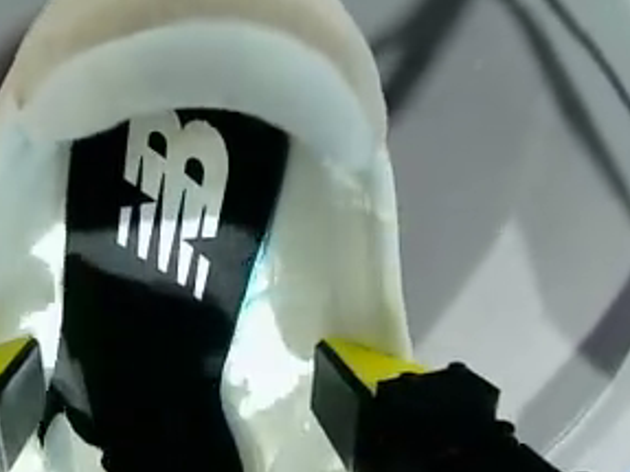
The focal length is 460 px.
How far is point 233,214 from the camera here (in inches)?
5.19

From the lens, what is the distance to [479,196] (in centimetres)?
21.5

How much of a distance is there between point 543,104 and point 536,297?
0.11 m

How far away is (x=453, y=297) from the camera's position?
9.10 inches

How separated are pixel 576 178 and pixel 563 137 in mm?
30

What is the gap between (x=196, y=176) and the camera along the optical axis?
12.3 cm

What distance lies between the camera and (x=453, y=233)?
8.51 inches

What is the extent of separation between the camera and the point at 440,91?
0.615 ft

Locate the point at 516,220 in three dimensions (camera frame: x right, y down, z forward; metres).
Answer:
(0.108, -0.005, 0.230)

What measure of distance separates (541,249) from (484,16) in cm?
13.1

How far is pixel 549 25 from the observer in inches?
7.84

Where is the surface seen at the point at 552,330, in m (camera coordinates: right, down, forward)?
(0.163, 0.066, 0.281)

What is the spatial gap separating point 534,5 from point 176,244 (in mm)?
198

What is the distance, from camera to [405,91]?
0.595 feet

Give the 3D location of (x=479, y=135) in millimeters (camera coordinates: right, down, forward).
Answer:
(78, -43, 202)

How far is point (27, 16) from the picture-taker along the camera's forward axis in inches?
4.78

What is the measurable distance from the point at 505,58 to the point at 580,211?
0.11m

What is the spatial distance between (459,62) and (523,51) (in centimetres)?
4.3
